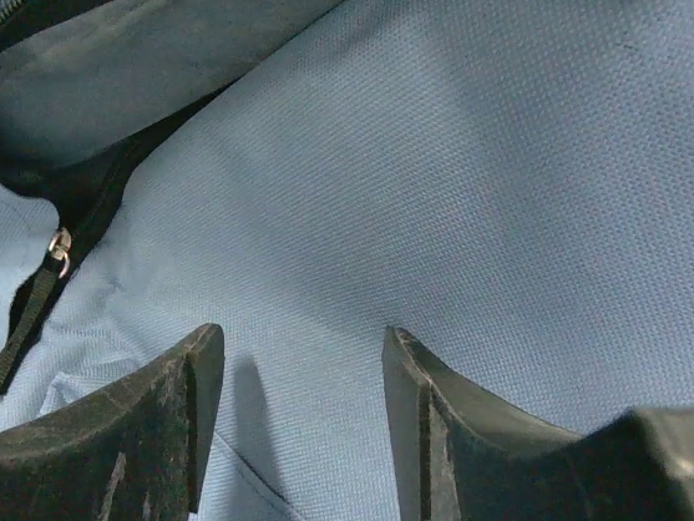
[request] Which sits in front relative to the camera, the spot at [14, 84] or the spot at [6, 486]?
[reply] The spot at [6, 486].
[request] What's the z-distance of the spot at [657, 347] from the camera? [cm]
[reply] ~12.0 centimetres.
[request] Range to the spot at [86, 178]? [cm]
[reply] ~18.5 centimetres.
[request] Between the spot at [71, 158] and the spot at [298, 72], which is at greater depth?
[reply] The spot at [71, 158].
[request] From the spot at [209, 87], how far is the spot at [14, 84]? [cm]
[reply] ~5.3 centimetres.
